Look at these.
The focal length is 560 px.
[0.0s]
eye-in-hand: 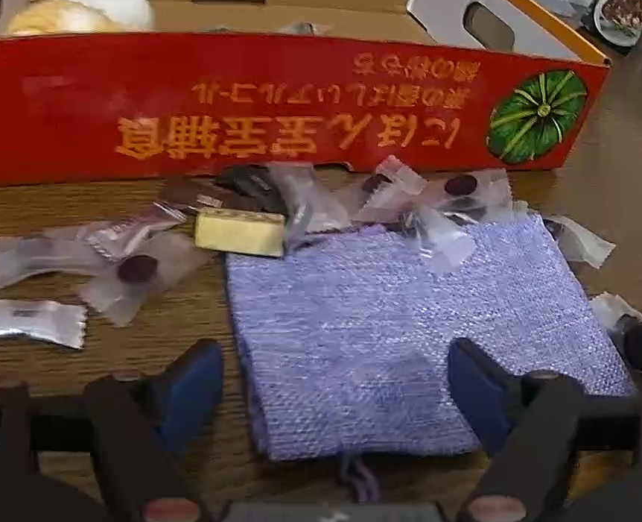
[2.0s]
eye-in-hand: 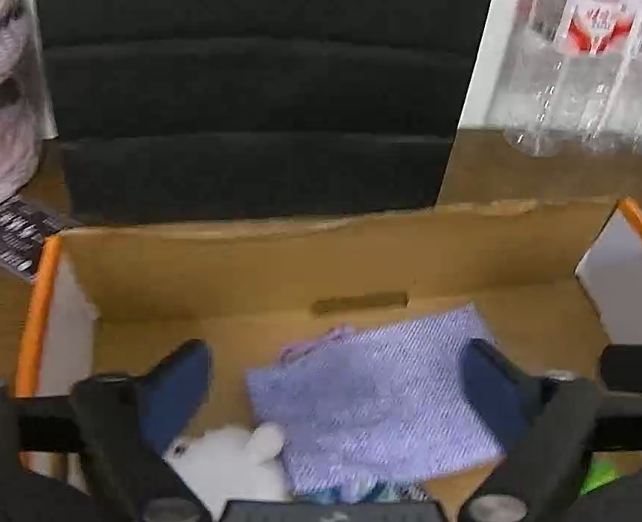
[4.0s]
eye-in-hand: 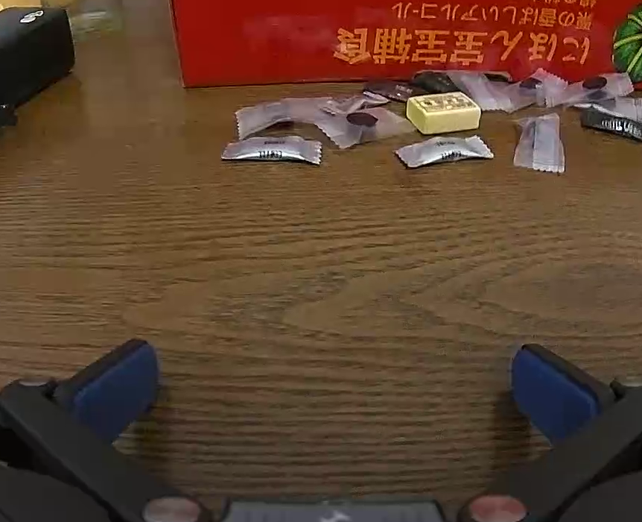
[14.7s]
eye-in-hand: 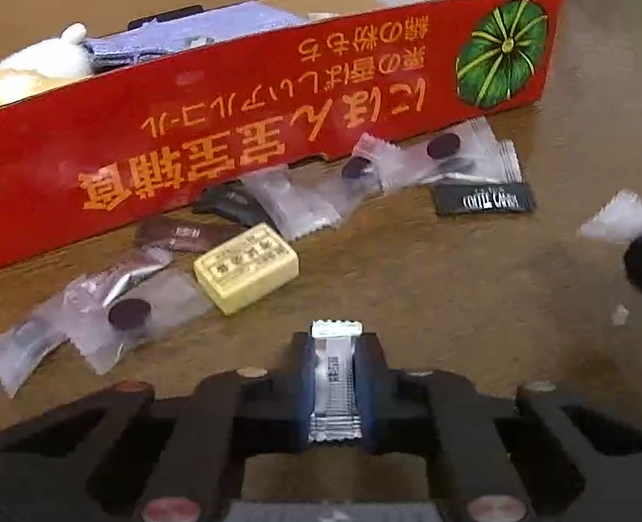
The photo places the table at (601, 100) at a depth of 11.3 inches.
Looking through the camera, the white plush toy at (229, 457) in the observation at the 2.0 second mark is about 8.4 inches away.
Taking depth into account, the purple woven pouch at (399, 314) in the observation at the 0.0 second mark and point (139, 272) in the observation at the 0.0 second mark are 3.6 inches apart.
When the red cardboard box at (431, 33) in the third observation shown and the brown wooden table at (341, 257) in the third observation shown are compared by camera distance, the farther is the red cardboard box.
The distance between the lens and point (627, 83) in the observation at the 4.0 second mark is 10.4 inches.
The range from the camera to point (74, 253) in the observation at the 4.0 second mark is 7.8 inches.
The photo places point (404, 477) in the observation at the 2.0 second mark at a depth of 9.2 inches.
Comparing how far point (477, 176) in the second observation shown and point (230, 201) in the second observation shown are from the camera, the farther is point (477, 176) in the second observation shown.
